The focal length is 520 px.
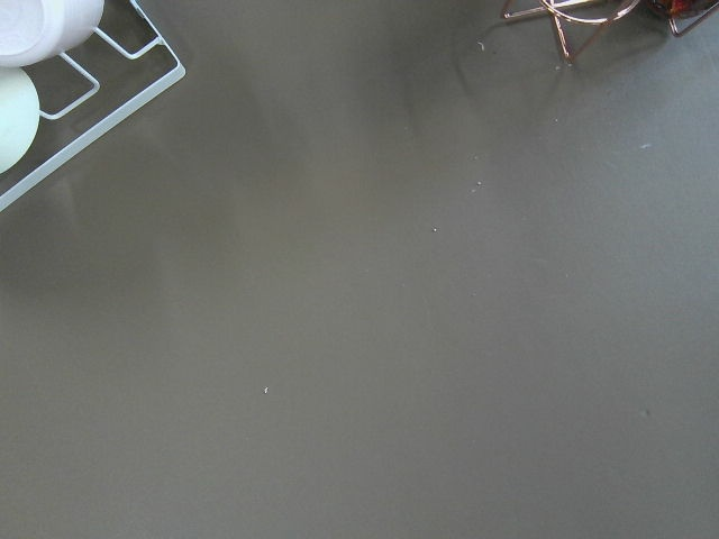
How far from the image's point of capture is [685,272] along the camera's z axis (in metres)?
0.385

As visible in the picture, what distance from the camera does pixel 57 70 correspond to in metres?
0.378

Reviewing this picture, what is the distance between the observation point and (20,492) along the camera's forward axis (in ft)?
1.202

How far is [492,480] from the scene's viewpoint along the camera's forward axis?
14.73 inches

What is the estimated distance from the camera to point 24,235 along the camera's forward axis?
37.6cm

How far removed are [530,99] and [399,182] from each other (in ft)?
0.383

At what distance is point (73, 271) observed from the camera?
0.375 m

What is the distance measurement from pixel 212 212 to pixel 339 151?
10.3 centimetres

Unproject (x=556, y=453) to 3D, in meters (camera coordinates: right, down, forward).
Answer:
(0.142, 0.130, 0.376)

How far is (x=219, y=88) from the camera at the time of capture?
38.4cm

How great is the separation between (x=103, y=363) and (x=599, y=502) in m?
0.369

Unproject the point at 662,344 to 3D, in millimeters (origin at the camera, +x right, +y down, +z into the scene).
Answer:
(221, 52, 382)

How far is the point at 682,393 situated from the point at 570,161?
0.189 m

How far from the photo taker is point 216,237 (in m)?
0.379

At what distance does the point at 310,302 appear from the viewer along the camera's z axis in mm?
378

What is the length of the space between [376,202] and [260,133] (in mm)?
100

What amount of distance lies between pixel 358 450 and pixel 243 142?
0.239 meters

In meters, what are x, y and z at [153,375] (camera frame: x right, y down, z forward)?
(-0.147, 0.074, 0.373)
